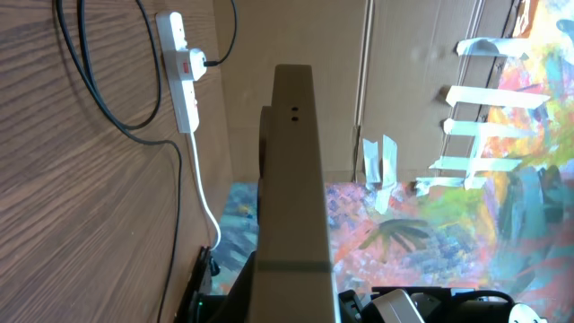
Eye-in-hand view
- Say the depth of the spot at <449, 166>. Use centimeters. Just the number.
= 109
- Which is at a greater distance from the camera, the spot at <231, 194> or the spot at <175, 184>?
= spot at <231, 194>
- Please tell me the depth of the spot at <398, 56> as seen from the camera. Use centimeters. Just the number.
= 90
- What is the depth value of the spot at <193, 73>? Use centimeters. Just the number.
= 49
